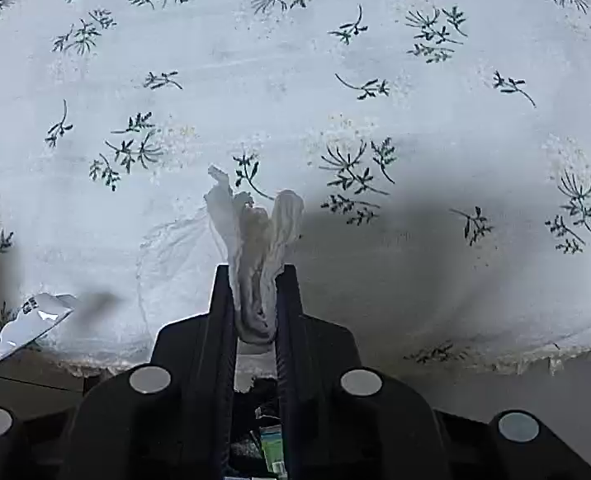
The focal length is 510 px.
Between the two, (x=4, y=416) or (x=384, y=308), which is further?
(x=384, y=308)

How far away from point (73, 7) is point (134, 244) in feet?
0.614

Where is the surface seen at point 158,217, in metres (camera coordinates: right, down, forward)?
(-0.066, -0.010, 0.238)

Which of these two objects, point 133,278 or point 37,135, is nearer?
point 133,278

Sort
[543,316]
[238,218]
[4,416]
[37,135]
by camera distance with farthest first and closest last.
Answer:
[37,135], [543,316], [238,218], [4,416]

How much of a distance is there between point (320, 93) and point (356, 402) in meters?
0.203

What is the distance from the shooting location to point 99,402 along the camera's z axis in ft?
0.233

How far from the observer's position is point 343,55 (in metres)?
0.260

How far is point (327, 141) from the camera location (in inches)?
9.55

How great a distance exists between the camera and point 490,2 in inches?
10.36

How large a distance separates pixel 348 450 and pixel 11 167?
262 millimetres

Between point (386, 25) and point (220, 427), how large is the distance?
24.8 centimetres

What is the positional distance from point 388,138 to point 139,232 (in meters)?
0.128

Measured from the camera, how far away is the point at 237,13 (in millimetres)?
278

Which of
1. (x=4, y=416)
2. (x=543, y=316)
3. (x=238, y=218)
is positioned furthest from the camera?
(x=543, y=316)

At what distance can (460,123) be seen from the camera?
0.784 ft

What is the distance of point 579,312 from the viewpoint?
0.205 m

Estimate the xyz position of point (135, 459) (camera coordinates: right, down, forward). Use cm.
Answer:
(-2.1, 3.1, 6.3)

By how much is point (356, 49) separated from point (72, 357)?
0.721 ft

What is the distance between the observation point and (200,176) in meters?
0.243

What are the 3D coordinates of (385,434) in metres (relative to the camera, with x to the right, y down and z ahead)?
(0.013, 0.028, 0.069)

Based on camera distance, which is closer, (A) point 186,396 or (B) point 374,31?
(A) point 186,396

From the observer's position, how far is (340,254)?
0.732 feet
